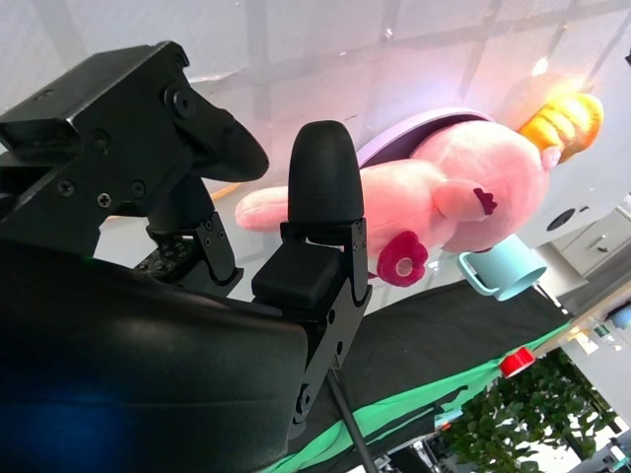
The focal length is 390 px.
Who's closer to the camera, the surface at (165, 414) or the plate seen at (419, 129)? The surface at (165, 414)
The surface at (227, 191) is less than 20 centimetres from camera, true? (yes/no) No
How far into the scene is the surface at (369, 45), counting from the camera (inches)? 10.0 inches
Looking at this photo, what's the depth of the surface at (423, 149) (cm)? 31.1 centimetres
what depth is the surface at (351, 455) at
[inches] 39.3 inches
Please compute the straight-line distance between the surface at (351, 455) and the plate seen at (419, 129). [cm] 94.0 centimetres
